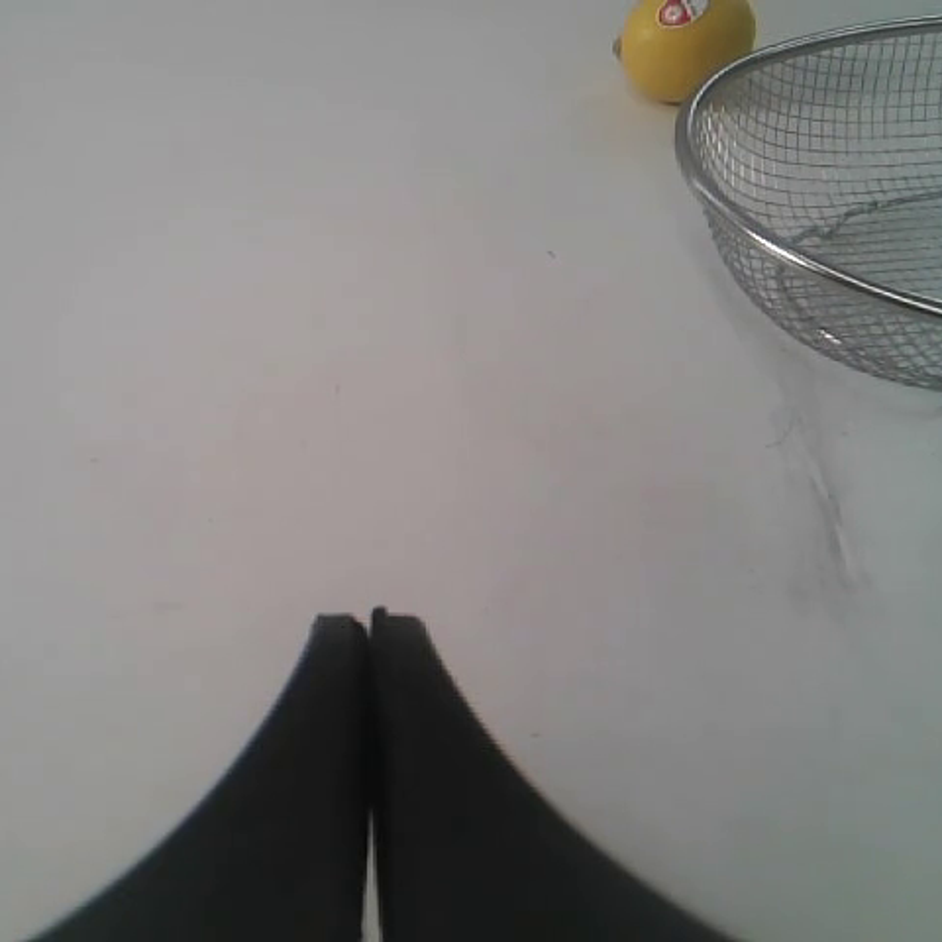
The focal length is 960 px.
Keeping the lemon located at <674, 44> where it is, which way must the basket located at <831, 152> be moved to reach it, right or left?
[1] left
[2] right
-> [1]
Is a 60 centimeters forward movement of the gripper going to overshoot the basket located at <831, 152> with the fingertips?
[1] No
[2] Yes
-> [2]
